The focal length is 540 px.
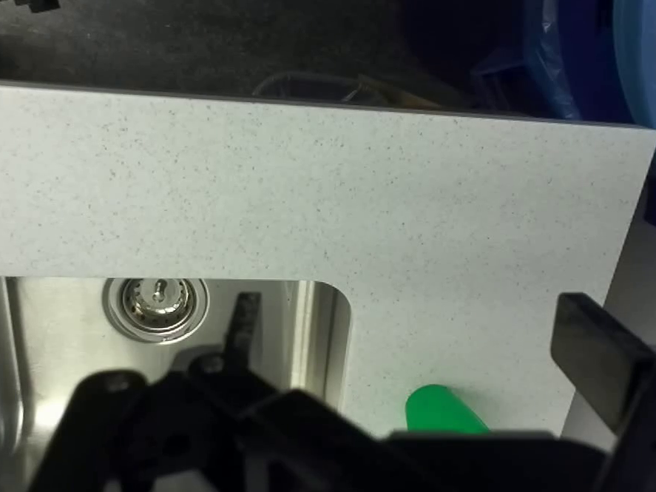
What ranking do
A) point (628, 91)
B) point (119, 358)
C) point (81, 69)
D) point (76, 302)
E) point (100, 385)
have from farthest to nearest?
point (81, 69) > point (119, 358) > point (76, 302) > point (628, 91) > point (100, 385)

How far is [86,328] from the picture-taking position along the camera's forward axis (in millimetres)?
621

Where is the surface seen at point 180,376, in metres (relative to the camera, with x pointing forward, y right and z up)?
(0.117, -0.032, -0.028)

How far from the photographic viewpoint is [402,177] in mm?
464

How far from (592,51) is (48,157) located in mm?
564

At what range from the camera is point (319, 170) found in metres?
0.447

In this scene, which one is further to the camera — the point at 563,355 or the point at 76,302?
the point at 76,302

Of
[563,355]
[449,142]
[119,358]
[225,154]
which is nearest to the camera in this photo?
[563,355]

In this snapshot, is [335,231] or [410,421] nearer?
[335,231]

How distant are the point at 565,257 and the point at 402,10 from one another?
33.20 inches

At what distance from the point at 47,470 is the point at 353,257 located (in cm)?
40.5

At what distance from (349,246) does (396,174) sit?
0.075 meters

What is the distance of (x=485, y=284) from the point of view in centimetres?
52.2

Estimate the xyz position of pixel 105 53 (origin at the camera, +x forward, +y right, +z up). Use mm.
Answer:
(1106, -464, 401)

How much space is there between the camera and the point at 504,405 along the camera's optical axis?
0.586 meters

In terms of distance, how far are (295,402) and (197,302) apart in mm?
573

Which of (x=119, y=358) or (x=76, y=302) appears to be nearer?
(x=76, y=302)

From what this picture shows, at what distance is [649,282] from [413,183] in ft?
1.456

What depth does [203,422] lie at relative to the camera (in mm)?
112

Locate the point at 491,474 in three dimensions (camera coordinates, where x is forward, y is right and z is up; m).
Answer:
(0.089, 0.026, -0.037)

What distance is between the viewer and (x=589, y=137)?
484mm

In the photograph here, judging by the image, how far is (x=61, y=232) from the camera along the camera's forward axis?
42.5 centimetres

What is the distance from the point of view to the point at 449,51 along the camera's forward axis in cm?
118.1
